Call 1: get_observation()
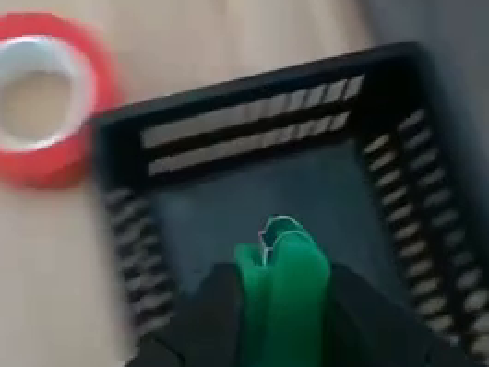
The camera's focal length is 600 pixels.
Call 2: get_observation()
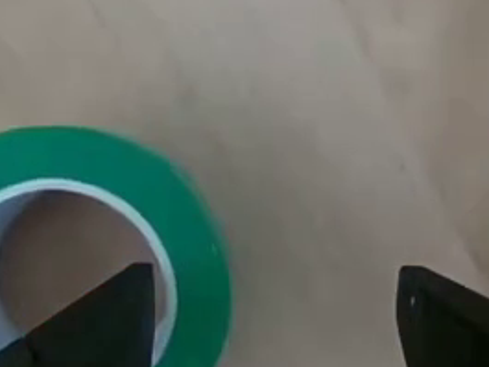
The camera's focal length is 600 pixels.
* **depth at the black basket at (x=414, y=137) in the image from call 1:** 200mm
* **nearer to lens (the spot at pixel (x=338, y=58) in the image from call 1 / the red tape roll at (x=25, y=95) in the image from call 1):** the spot at pixel (x=338, y=58) in the image from call 1
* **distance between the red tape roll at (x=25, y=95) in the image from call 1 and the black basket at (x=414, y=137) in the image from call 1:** 145mm
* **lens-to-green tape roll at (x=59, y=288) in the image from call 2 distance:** 129mm
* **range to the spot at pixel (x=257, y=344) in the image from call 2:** 131mm
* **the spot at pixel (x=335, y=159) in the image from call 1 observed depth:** 232mm
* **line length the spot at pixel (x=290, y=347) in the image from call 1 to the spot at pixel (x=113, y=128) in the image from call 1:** 99mm
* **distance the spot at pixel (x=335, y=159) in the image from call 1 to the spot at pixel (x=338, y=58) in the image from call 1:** 54mm
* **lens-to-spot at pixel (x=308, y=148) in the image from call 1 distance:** 231mm
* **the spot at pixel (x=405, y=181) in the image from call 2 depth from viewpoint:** 131mm
